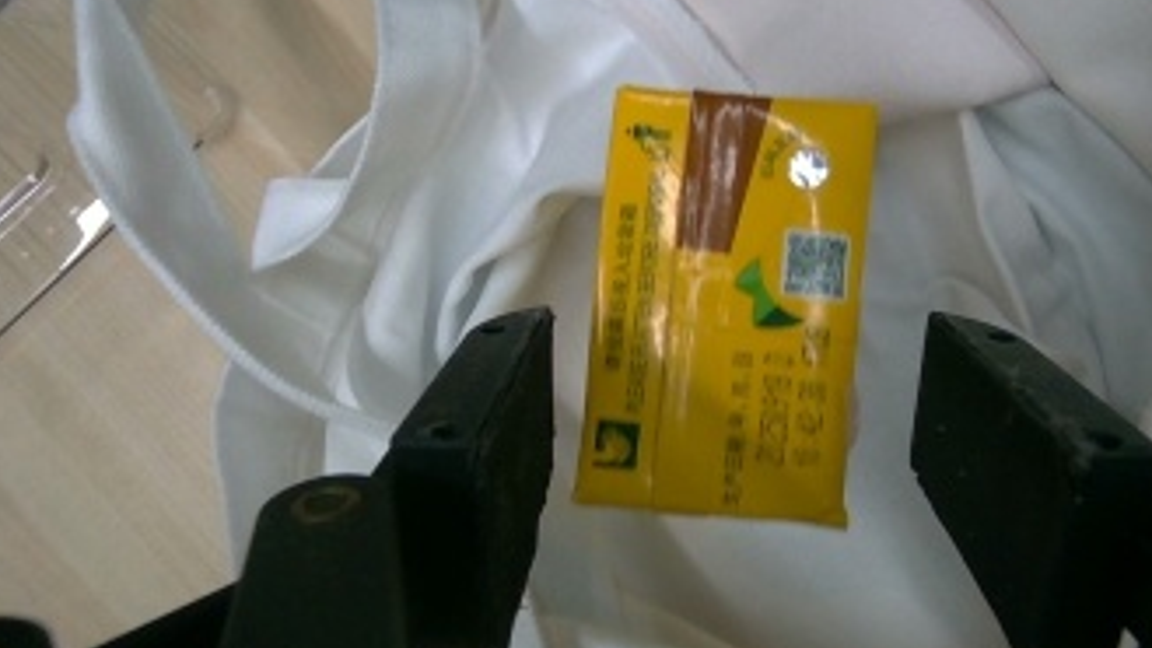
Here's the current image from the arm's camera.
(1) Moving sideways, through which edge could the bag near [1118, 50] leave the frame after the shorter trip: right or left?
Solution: Right.
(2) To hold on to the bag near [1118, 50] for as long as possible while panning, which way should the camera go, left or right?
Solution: Right.
